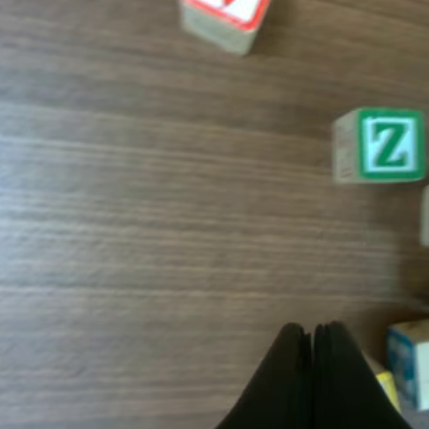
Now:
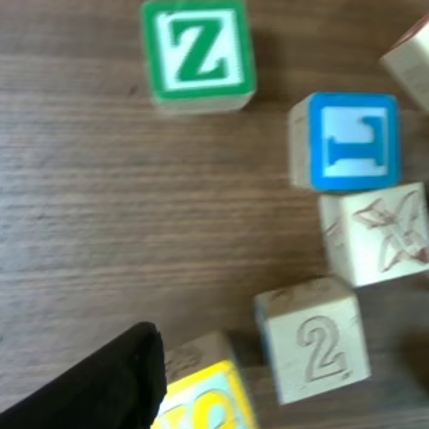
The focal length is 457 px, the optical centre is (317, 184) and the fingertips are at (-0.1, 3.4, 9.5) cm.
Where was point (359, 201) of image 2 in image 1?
out of view
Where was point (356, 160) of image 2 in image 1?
out of view
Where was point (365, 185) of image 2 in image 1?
out of view
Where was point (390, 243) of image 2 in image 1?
out of view
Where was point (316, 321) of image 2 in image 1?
out of view
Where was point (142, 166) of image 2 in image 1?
[318, 218]
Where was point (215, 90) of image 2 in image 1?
[398, 174]
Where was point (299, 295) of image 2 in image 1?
out of view
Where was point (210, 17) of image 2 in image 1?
[400, 122]
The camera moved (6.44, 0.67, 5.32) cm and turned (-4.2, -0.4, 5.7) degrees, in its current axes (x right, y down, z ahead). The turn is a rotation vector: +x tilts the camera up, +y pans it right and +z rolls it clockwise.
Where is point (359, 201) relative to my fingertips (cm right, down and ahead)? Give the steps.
In image 1: out of view, so can't triangulate
Estimated depth ≈ 15.0 cm
Right of the camera = (x − centre x) × depth / focal length = (359 − 317) × 15.0 / 457 = 1.4 cm
Down from the camera = (y − centre y) × depth / focal length = (201 − 184) × 15.0 / 457 = 0.6 cm
From the fingertips = (right, down, depth) − fingertips = (1.4, 0.6, 15.0) − (-0.1, 3.4, 9.5) = (1.5, -2.8, 5.5) cm
Between the fingers? no
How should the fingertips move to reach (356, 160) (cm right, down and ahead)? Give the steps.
In image 1: out of view, so can't triangulate
Estimated depth ≈ 14.8 cm
Right of the camera = (x − centre x) × depth / focal length = (356 − 317) × 14.8 / 457 = 1.3 cm
Down from the camera = (y − centre y) × depth / focal length = (160 − 184) × 14.8 / 457 = -0.8 cm
From the fingertips = (right, down, depth) − fingertips = (1.3, -0.8, 14.8) − (-0.1, 3.4, 9.5) = (1.4, -4.2, 5.3) cm
Between the fingers? no
